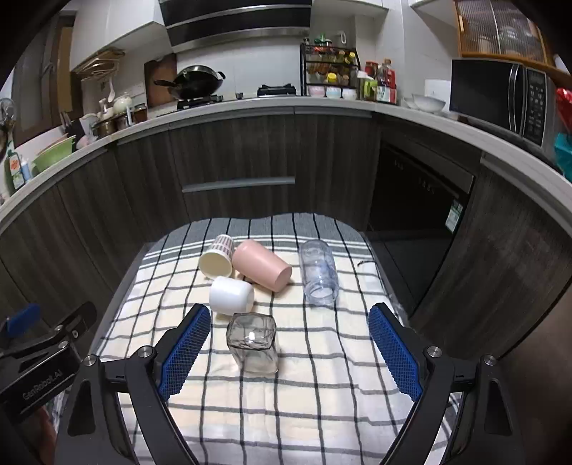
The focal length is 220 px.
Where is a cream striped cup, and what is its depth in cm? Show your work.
Pixel: (216, 261)
Edge pixels: (200, 255), (232, 257)
Span in the image = √((232 − 200)² + (257 − 255)²) = 32 px
Real span ≈ 6.6 cm
Distance from the camera = focal length × real span ÷ span in the image = 220 × 6.6 ÷ 32 = 45.4 cm
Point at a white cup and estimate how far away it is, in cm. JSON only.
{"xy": [231, 295], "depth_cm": 35.2}
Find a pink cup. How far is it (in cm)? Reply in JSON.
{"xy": [263, 265], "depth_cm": 41.1}
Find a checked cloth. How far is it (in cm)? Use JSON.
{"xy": [322, 386], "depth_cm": 27.7}
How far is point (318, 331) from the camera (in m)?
0.357
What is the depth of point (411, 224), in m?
0.730
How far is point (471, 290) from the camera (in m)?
0.416
